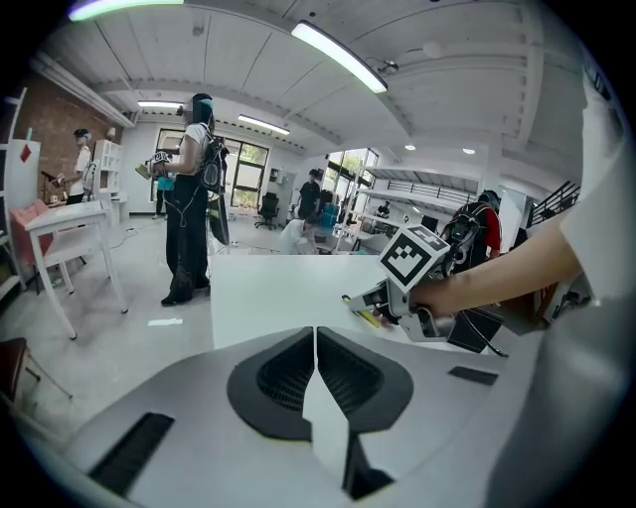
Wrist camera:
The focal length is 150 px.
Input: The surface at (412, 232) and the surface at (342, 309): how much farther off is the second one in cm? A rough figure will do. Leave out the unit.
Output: 13
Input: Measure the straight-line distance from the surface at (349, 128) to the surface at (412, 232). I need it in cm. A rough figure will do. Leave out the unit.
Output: 385
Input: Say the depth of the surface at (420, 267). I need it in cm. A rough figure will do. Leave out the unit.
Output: 18
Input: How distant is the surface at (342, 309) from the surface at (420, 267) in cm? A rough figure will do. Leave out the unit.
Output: 19
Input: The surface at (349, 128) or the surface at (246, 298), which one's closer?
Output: surface at (246, 298)
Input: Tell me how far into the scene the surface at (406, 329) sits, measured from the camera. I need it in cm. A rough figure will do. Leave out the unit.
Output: 22
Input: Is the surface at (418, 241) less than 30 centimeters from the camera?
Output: yes
